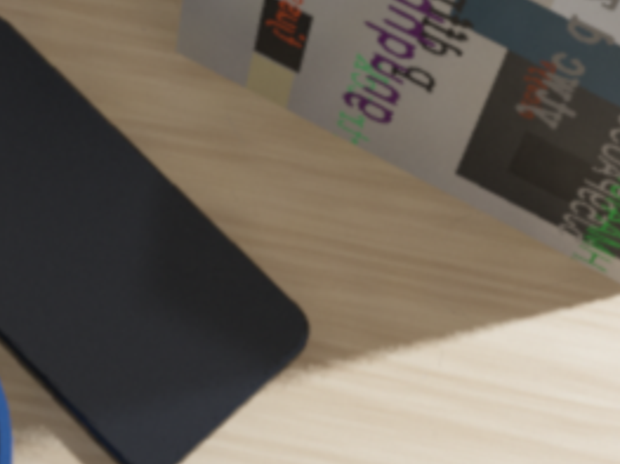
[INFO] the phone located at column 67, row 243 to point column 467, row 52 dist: 13 cm
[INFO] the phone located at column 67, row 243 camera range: 64 cm
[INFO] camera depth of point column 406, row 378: 65 cm
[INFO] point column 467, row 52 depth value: 60 cm
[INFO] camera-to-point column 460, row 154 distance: 65 cm
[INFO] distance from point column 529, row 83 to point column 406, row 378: 10 cm
